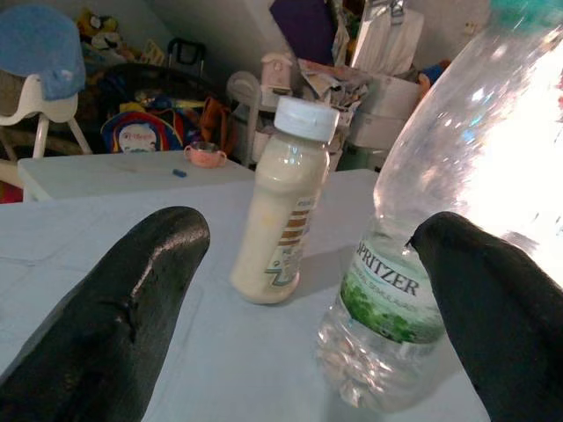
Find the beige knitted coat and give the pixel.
I can't find the beige knitted coat in this picture.

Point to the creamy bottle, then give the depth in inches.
(287, 212), 8.6 inches

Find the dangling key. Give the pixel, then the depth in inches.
I can't answer that: there isn't a dangling key in the photo.

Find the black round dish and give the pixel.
No black round dish in view, so I can't say.

